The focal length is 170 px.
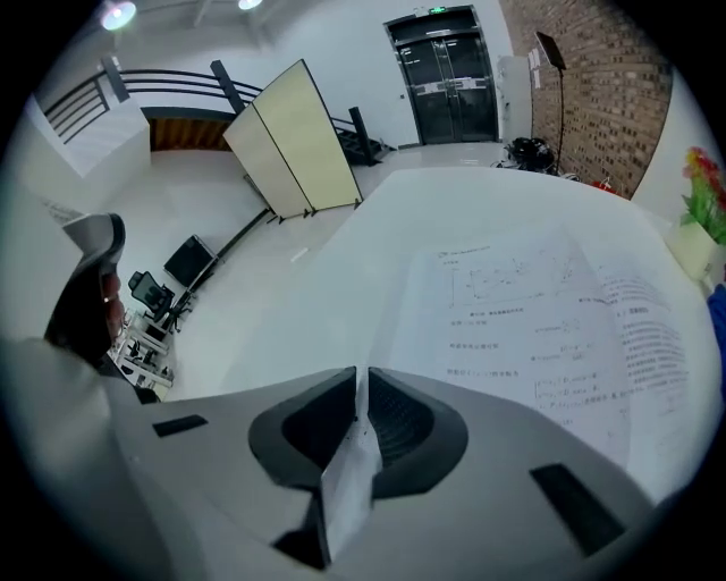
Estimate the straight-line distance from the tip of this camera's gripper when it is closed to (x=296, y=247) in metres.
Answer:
2.147

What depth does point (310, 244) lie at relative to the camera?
6.378ft

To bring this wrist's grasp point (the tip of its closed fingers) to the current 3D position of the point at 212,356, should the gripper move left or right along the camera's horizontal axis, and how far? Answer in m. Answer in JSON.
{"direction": "left", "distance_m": 1.535}

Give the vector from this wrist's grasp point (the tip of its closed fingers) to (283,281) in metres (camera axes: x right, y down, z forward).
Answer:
(-0.824, -0.097, 1.569)

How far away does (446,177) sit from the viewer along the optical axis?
0.985 ft

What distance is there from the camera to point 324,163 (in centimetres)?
180.2

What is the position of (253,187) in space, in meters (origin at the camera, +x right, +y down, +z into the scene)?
(-2.595, -2.334, 3.311)

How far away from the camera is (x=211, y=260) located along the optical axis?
2611 millimetres

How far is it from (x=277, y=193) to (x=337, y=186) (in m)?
1.142

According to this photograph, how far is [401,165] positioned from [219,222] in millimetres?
3949

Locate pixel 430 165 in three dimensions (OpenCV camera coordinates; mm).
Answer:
(1152, -2073, 2452)

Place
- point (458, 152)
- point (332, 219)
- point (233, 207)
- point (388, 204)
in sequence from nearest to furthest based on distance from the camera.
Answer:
1. point (388, 204)
2. point (332, 219)
3. point (458, 152)
4. point (233, 207)

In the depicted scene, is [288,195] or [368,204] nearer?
[368,204]

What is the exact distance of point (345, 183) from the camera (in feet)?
6.399

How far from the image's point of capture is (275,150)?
177.2cm

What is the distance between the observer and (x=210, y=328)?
1.654m

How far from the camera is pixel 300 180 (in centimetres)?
211.2

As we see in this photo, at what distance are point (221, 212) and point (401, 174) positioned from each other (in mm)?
4261

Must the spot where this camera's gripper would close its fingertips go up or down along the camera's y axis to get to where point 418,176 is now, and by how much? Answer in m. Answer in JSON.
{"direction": "up", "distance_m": 0.298}

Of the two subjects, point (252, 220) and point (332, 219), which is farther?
point (252, 220)

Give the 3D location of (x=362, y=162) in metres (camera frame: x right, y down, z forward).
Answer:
(-0.015, -2.860, 3.455)

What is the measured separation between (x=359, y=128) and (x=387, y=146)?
1.469 m

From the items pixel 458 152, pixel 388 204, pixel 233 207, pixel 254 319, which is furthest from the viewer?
pixel 233 207

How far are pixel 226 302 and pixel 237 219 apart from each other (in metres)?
2.459

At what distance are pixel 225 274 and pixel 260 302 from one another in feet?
5.139

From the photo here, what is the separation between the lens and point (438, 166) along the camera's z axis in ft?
7.657

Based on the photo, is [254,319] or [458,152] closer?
[254,319]
